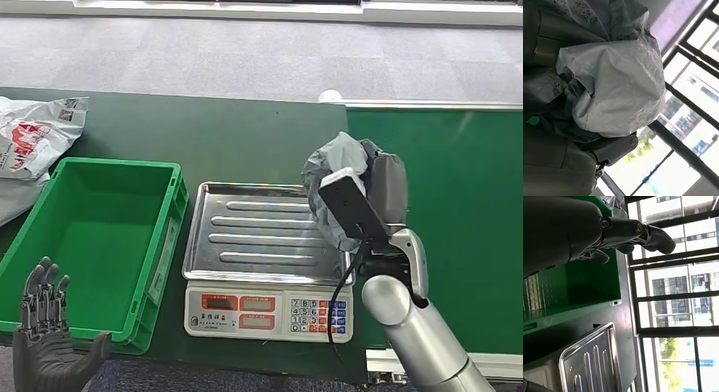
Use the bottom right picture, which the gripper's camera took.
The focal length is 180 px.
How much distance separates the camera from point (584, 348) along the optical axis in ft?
1.197

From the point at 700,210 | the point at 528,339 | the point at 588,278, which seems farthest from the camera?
the point at 700,210

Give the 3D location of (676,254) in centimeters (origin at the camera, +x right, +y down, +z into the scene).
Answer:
(98.8, -70.4, 310.9)

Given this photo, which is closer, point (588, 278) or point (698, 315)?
point (588, 278)

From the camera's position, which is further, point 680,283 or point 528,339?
point 680,283

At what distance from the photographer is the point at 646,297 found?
3417 mm

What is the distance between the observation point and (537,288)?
0.367m

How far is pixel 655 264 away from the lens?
129.54 inches

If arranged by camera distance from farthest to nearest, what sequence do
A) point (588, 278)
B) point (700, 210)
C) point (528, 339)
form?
point (700, 210)
point (588, 278)
point (528, 339)

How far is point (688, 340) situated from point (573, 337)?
3.099 metres

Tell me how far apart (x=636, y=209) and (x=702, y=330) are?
8.363ft

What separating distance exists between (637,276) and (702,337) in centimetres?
161.4

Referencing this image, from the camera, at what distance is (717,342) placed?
2.922 m

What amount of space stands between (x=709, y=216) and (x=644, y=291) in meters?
1.678

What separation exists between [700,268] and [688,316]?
86.2cm

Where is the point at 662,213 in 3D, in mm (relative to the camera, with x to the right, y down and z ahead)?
(750, -1471, 3208)

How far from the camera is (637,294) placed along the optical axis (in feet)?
11.463

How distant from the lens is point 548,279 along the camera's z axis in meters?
0.403

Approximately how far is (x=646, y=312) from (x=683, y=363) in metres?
1.151

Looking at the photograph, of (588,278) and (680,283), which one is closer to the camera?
(588,278)

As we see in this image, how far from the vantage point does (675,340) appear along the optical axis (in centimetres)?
326.0

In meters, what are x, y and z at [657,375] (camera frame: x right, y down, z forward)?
(0.732, 1.612, 3.454)

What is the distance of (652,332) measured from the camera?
339.5cm
